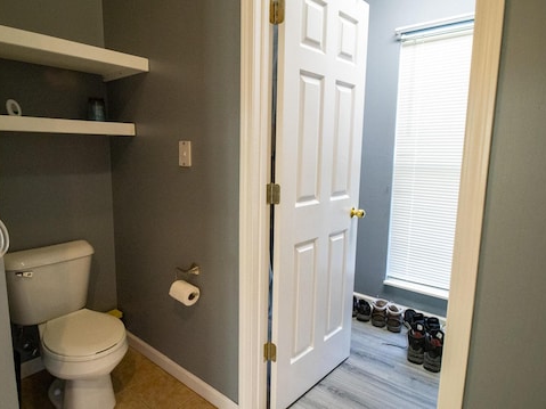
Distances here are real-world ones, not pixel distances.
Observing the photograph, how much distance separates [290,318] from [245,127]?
0.92 metres

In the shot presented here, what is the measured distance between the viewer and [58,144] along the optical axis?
6.16ft

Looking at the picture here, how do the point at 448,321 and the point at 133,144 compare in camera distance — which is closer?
the point at 448,321

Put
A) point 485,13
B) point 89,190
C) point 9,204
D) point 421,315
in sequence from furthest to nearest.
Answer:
point 421,315, point 89,190, point 9,204, point 485,13

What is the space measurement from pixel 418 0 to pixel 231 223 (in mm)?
2091

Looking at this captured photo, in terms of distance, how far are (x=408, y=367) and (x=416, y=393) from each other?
0.79 feet

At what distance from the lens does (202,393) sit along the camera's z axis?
5.94ft

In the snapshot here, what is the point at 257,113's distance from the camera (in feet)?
4.66

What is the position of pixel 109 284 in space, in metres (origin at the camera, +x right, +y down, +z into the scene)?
(-1.06, 0.52, 2.21)

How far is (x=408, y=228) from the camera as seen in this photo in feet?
8.96

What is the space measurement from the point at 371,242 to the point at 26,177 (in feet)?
7.89

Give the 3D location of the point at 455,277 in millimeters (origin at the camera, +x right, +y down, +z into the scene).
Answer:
(518, 209, 1061)

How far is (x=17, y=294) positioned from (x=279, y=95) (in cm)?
154

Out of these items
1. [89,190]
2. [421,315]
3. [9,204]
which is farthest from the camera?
[421,315]

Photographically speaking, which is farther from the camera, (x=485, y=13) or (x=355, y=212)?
(x=355, y=212)

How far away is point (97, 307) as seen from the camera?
2162 millimetres

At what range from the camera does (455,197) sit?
2527 millimetres

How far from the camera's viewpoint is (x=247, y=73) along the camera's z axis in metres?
1.39

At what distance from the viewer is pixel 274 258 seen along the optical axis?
160 cm

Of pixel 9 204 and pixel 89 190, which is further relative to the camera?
pixel 89 190

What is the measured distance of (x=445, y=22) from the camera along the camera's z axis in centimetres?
237

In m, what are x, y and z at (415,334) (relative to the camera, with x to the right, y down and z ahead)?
(0.87, 0.80, 2.27)

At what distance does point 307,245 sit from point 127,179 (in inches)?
44.3
